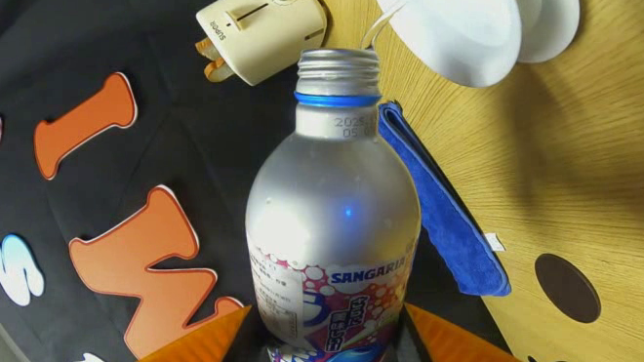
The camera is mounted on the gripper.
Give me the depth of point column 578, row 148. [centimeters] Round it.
13
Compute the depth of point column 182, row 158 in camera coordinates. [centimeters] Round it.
53
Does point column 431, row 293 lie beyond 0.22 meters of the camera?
yep
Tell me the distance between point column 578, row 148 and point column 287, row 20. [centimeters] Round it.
35
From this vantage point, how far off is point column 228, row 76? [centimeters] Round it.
52
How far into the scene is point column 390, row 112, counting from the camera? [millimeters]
360
